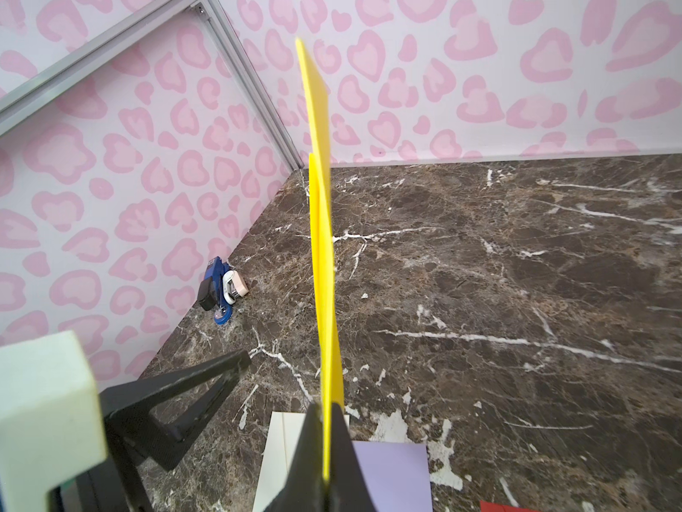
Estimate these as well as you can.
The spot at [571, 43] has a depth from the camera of 0.385 metres.
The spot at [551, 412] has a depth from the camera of 0.282 metres.
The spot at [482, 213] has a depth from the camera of 0.448 metres.
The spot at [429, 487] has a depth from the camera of 0.280 metres.
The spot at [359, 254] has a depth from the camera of 0.492 metres.
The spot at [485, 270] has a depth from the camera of 0.391 metres.
